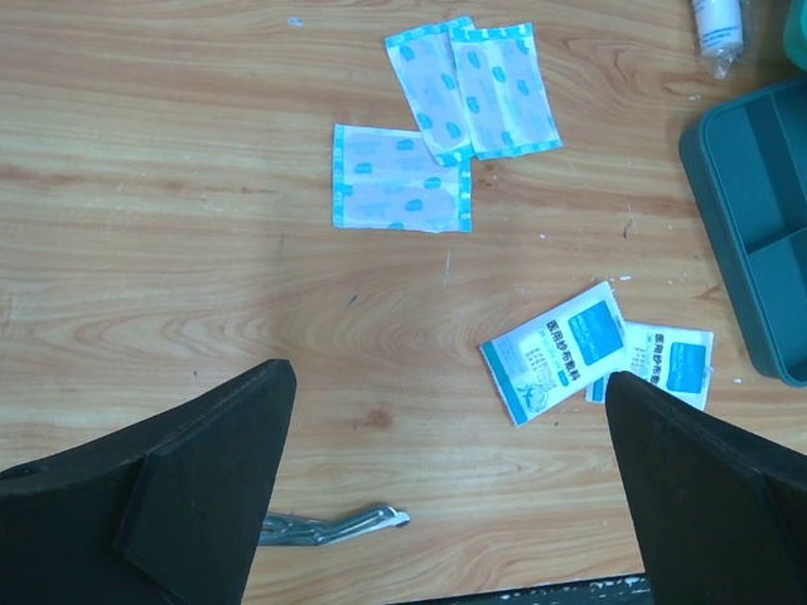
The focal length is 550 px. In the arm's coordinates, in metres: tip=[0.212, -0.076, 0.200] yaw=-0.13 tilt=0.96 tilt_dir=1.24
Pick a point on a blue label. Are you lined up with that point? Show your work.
Blue label: at (594, 327)
Where the gripper would land if lowered straight down: (362, 355)
Gap right in the picture ≈ 0.157 m
Gap up in the picture ≈ 0.020 m
Picture right, in the arm's axes = (cos(yaw), sin(yaw)) = (cos(-0.13), sin(-0.13)) = (0.992, -0.130)
Picture up, in the arm's axes = (-sin(yaw), cos(yaw)) = (0.130, 0.992)
Move = gap right * picture right + gap up * picture up = 0.157 * (0.992, -0.130) + 0.020 * (0.130, 0.992) = (0.158, -0.001) m
Goal = tip + move = (0.212, -0.076) + (0.158, -0.001) = (0.370, -0.077) m
Length of the move = sqrt(0.158^2 + (-0.001)^2) = 0.158 m
Lined up (within 0.02 m)? 0.158 >= 0.02, so no
